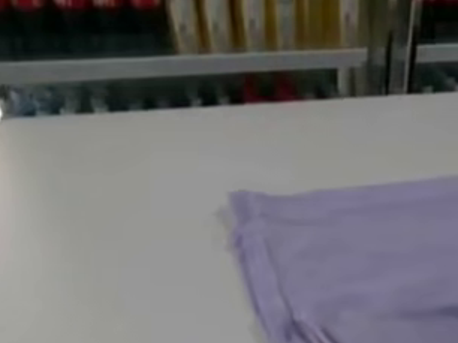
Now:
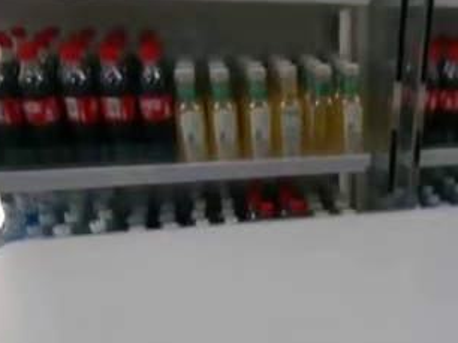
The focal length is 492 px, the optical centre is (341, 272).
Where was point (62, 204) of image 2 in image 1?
[57, 100]
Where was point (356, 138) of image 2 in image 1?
[353, 31]
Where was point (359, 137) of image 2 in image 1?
[356, 29]
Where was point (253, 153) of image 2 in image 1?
[247, 46]
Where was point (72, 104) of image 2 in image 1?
out of view
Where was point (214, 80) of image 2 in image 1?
out of view
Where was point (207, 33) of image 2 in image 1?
out of view
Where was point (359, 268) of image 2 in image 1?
[341, 146]
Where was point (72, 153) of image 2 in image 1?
[63, 43]
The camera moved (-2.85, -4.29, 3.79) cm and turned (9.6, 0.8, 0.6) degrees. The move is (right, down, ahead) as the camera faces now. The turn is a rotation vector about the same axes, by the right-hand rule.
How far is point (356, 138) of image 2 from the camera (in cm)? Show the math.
Match in image 1: (353, 31)
Lens distortion: small
Without the rotation = (353, 31) rotated by (-9.6, -0.8, -0.6) degrees = (344, 126)
Disparity in x = 344 - 356 = -12 px
Pixels from centre = 344 - 341 = 3 px
Depth = (focal length · move right - pixels from centre · move ahead) / disparity = (492 · (-2.85) - 3 · 3.79) / (-12) = (-1402.2 - 11.37) / (-12) = -1413.57 / (-12) = 117.8 cm
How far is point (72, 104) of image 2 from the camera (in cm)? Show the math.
Match in image 1: out of view, so can't triangulate
Estimated depth ≈ 97.2 cm
